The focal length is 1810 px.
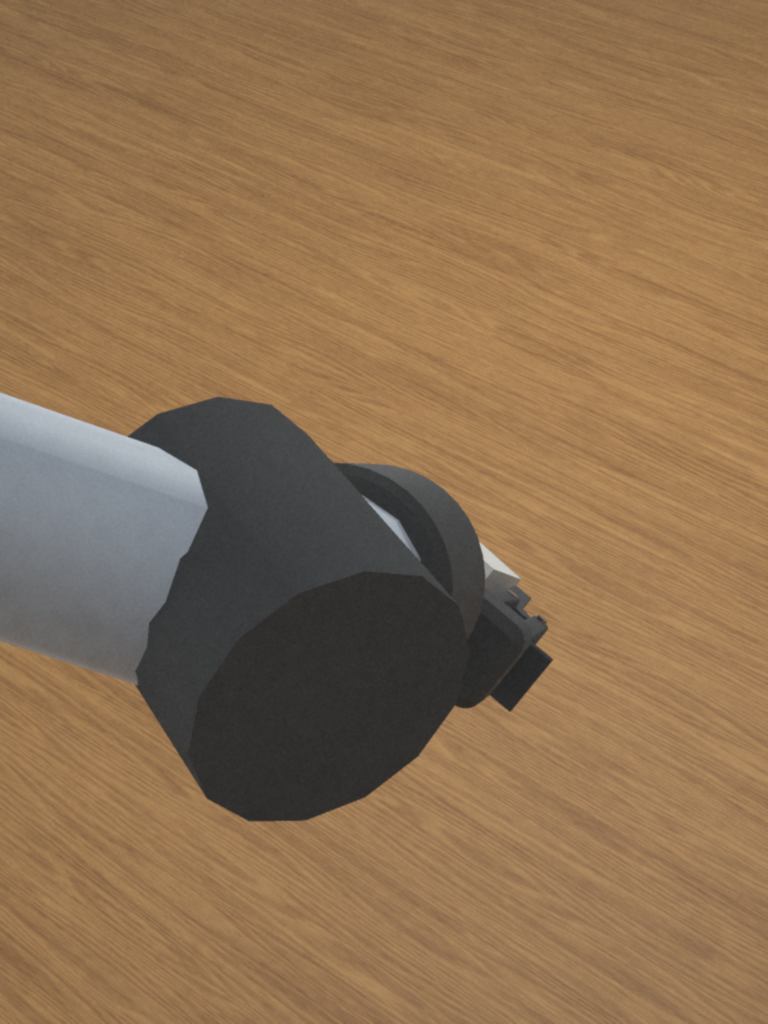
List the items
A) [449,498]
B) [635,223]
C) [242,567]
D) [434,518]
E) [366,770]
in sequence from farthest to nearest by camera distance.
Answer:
[635,223], [449,498], [434,518], [366,770], [242,567]

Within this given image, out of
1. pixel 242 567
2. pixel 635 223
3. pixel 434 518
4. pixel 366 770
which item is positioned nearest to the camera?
pixel 242 567

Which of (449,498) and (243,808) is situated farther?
(449,498)

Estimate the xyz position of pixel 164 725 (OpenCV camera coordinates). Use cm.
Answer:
(-5.4, 5.3, 44.7)

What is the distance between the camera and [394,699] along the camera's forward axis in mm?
451

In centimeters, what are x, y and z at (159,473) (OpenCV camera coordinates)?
(-5.5, -0.9, 44.6)

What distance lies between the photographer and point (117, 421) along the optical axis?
2.578 meters

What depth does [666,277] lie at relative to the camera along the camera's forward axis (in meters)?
2.926

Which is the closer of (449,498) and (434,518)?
(434,518)

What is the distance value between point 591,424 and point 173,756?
0.860 metres

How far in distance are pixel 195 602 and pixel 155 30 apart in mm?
3466

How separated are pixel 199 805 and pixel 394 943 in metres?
0.284

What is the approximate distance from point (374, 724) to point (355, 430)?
212.2 centimetres

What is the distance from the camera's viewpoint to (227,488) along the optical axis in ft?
1.465

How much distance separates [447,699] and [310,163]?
9.389ft

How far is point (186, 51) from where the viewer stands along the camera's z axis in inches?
143.00

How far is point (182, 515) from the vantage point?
1.445 feet

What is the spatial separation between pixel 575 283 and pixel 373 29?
1.089 m

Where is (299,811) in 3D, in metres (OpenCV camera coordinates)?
(-0.021, 0.075, 0.457)

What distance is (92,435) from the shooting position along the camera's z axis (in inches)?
17.62

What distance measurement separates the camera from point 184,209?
3094mm

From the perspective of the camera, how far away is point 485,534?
2378 mm

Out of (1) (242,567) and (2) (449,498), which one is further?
(2) (449,498)
